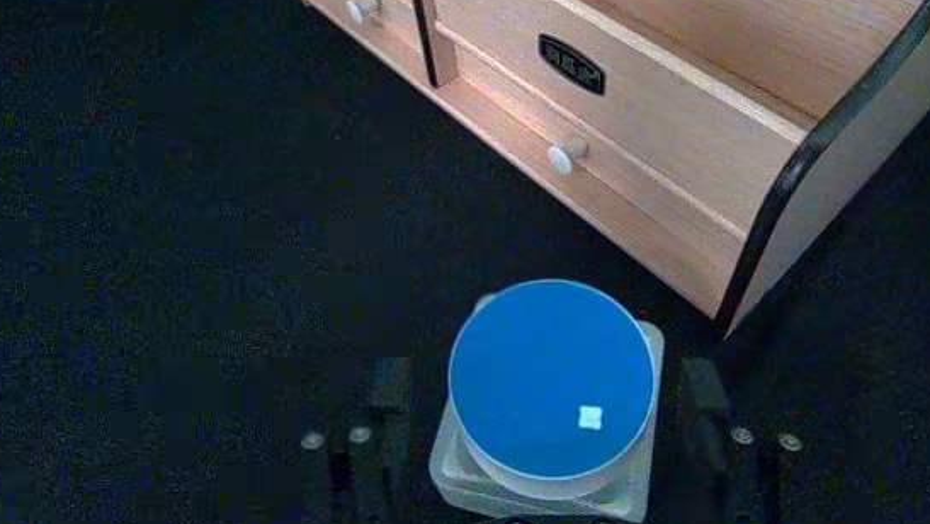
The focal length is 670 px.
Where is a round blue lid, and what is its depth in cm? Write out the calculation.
Location: (551, 380)
Opposite edges: (451, 380), (653, 380)
Size in pixels = 653 - 451 = 202 px
Actual size ~ 5.0 cm
Depth = focal length * actual size / size in pixels = 670 * 5.0 / 202 = 16.6 cm
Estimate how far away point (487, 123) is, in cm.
29.3
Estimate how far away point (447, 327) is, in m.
0.243
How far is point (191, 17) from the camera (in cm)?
36.8
